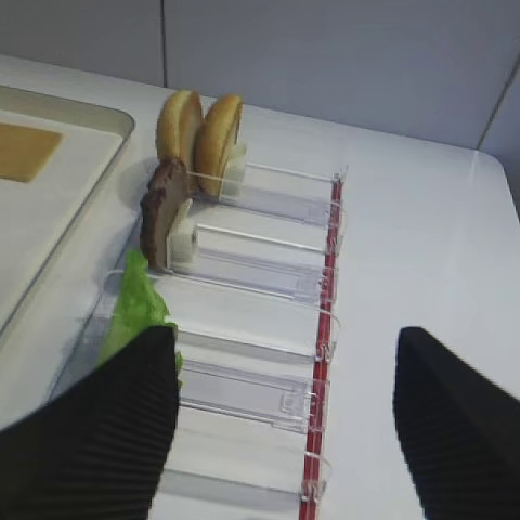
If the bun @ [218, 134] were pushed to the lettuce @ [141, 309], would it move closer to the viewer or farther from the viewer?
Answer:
closer
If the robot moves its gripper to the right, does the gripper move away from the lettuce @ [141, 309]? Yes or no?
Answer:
yes
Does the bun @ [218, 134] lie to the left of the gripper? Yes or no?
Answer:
yes
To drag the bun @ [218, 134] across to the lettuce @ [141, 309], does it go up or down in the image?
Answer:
down
